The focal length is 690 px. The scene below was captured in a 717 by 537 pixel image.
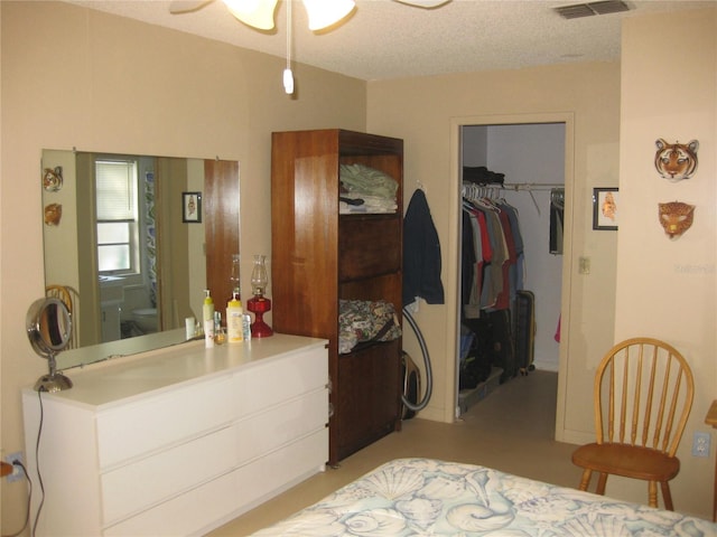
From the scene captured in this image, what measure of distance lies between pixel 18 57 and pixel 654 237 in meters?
2.90

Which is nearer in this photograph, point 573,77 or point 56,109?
point 56,109

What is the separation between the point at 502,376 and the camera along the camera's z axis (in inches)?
230

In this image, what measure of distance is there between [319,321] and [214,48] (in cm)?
161

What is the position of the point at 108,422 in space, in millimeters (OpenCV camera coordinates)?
(-969, 596, 2660)

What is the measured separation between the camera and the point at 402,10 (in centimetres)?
307

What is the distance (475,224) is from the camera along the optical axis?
5238 millimetres

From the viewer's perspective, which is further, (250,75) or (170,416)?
(250,75)

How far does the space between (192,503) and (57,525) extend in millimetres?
551

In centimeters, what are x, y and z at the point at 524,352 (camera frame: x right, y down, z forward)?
(149, 76, 614)

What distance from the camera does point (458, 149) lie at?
4770 millimetres

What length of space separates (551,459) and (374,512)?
245 centimetres

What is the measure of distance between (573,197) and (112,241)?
2.80 m

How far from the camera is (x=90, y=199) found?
3.10m

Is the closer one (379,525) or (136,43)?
(379,525)

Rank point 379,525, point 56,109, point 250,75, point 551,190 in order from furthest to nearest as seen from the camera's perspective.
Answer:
1. point 551,190
2. point 250,75
3. point 56,109
4. point 379,525

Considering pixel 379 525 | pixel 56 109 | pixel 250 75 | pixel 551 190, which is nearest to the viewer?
pixel 379 525

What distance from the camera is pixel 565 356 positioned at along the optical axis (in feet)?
14.7

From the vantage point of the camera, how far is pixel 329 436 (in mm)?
3996

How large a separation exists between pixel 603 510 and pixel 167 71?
275 cm

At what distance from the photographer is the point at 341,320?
412 centimetres

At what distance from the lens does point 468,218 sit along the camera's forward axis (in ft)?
17.1

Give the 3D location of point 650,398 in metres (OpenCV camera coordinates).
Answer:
(1.31, 0.59, 3.08)
